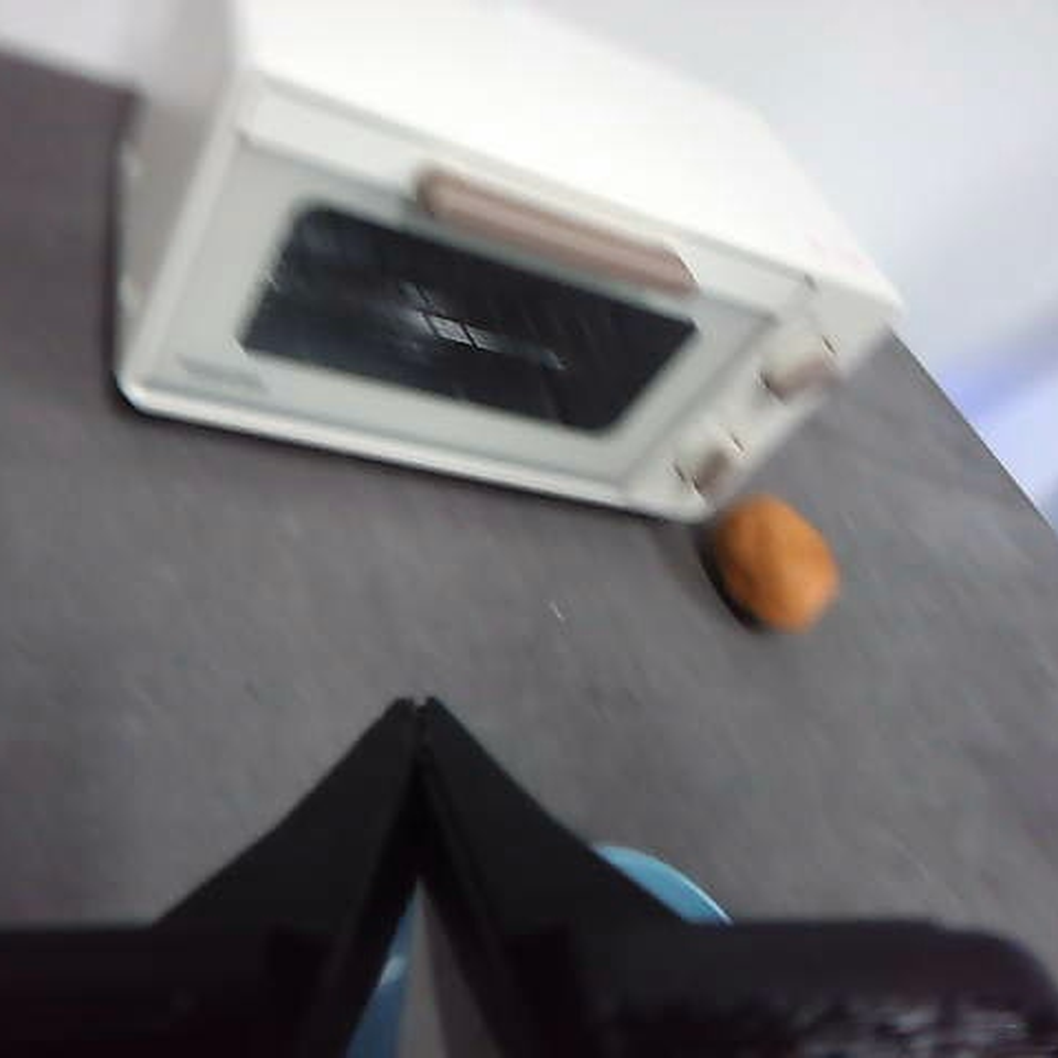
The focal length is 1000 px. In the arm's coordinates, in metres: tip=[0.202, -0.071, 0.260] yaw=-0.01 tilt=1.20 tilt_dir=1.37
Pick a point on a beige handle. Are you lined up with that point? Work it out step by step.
Beige handle: at (455, 199)
Spot straight below the gripper: below the picture
Error right in the picture ~ 0.049 m
Error up in the picture ~ 0.312 m
Picture right, in the arm's axes = (cos(yaw), sin(yaw)) = (cos(-0.01), sin(-0.01)) = (1.000, -0.010)
Picture up, in the arm's axes = (-sin(yaw), cos(yaw)) = (0.010, 1.000)
Move = error right * picture right + error up * picture up = 0.049 * (1.000, -0.010) + 0.312 * (0.010, 1.000) = (0.052, 0.312) m
Target = tip + move = (0.202, -0.071) + (0.052, 0.312) = (0.254, 0.241) m
Length of the move = sqrt(0.052**2 + 0.312**2) = 0.316 m
Lined up (within 0.02 m)? 0.316 >= 0.02, so no
